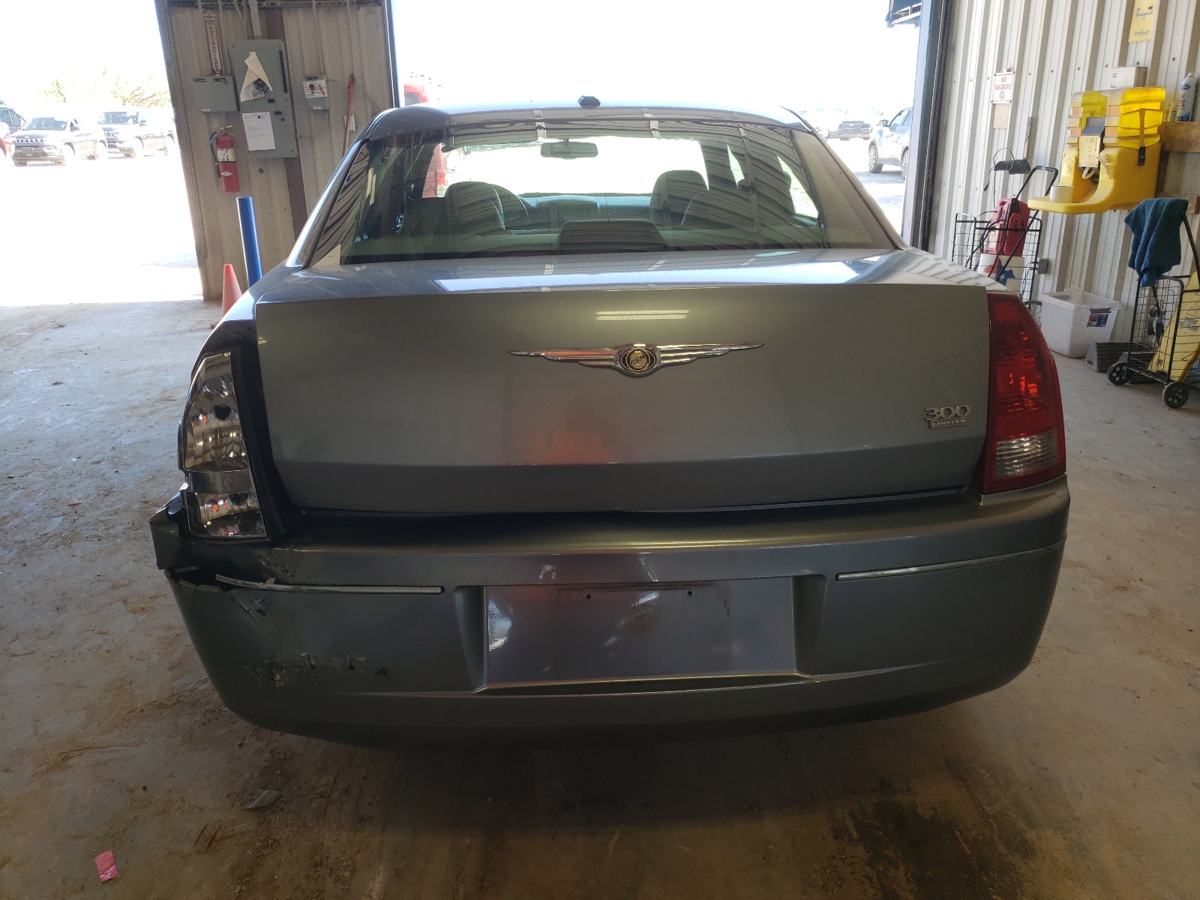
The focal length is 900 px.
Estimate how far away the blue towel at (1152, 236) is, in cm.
435.3
